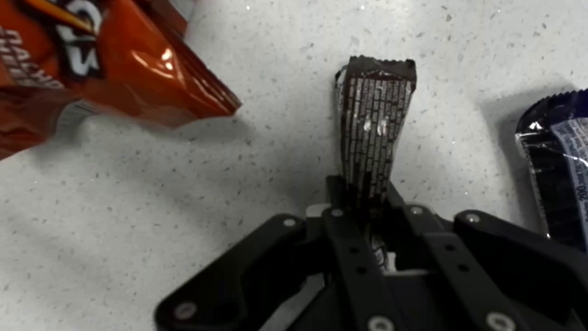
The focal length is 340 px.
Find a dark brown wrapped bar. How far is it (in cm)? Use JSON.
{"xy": [376, 119], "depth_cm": 13.4}
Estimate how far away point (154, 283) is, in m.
0.202
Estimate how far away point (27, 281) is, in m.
0.210
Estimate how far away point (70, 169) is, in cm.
19.2
